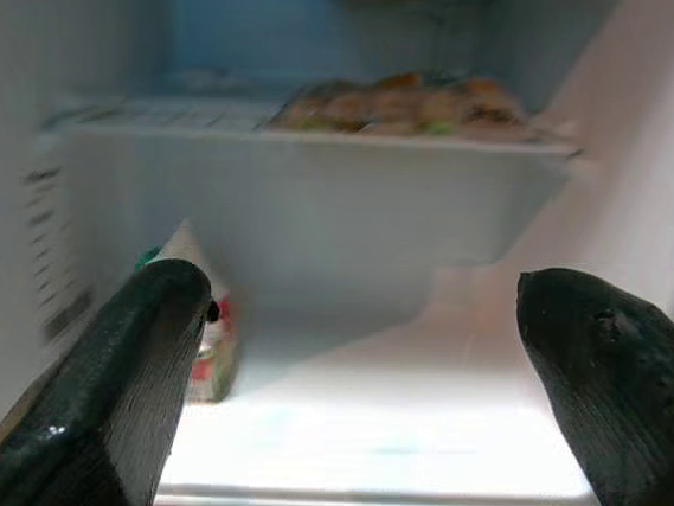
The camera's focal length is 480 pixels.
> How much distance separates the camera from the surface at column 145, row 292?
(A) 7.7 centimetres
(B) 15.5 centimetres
A
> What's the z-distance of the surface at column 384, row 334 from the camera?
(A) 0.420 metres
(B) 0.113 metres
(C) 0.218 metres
A
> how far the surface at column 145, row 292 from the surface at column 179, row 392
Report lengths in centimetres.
2.2 centimetres.
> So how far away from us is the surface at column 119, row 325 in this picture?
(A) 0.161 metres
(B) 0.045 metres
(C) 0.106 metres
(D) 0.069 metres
D
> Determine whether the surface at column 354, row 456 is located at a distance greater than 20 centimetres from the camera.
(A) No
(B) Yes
B
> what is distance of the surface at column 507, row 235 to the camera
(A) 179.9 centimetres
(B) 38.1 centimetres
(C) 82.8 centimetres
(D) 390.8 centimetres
B
